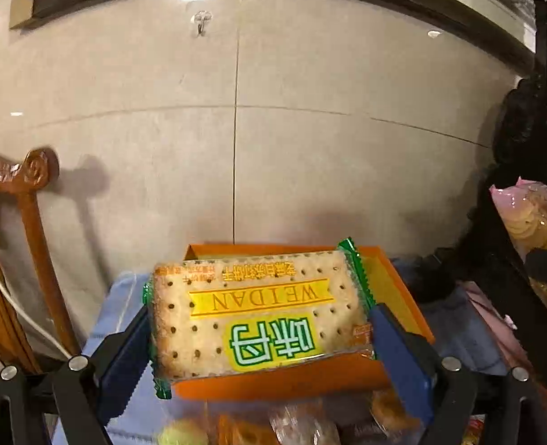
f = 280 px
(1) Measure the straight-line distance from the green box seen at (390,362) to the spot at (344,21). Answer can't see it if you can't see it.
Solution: can't see it
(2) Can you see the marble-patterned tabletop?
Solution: No.
(3) Give me the range from the camera to the spot at (128,314).
Solution: 413 millimetres from the camera.
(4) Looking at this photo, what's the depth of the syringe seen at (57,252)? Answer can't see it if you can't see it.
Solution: can't see it
(5) Camera-to-spot at (308,196) range?
Solution: The camera is 465 millimetres from the spot at (308,196).
